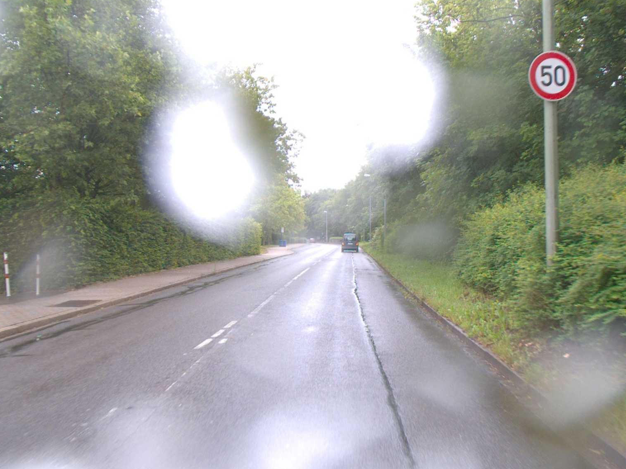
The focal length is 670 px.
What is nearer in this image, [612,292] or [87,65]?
[612,292]

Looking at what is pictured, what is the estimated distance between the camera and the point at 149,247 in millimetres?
25584

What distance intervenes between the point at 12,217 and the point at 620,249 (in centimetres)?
1692

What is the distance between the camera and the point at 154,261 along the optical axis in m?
26.3

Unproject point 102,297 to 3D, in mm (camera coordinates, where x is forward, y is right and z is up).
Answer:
(16921, -5255, -1489)

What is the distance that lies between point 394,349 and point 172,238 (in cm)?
2070

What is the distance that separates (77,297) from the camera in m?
16.8

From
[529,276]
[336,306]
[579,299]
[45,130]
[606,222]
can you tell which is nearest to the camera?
[579,299]

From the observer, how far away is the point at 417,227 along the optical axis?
30.4 meters

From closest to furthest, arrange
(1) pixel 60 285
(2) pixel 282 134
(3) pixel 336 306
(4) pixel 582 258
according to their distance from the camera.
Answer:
(4) pixel 582 258
(3) pixel 336 306
(1) pixel 60 285
(2) pixel 282 134

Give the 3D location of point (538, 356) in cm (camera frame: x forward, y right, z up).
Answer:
(772, 264, -137)

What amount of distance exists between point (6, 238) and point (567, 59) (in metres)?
16.2

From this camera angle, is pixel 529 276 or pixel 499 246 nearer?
pixel 529 276

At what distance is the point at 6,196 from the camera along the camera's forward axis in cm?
2250

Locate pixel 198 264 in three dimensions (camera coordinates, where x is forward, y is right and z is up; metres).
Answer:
(32.92, -5.57, -1.38)

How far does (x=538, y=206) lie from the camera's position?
10.9 m

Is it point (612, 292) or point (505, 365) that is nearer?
point (612, 292)

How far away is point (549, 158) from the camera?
62.7ft

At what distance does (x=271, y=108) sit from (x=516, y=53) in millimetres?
34884

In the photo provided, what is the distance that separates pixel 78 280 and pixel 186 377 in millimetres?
12949

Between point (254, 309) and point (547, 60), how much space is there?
24.8ft

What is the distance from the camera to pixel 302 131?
136 ft

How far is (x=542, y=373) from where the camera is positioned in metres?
6.67
